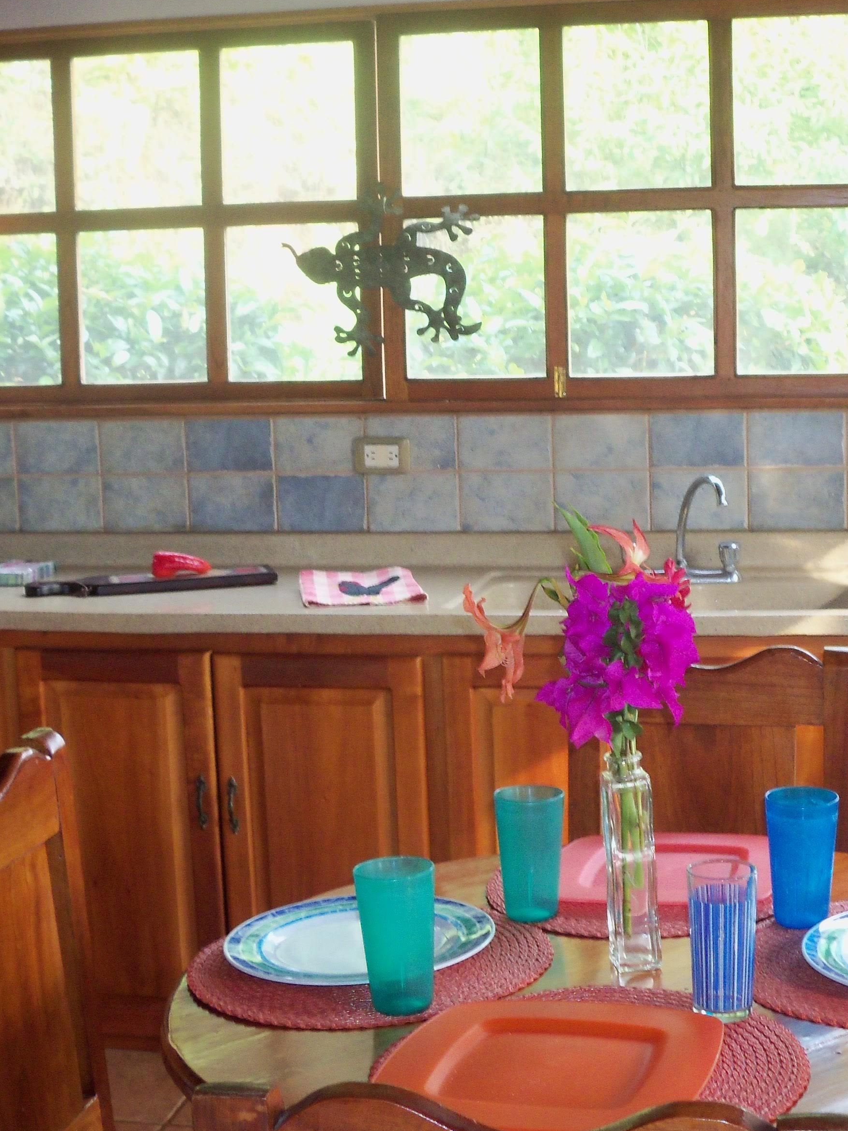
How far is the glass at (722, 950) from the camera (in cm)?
168.0
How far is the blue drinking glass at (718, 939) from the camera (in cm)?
168.0
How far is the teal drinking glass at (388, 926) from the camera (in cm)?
171.1
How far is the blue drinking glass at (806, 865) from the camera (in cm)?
191.1
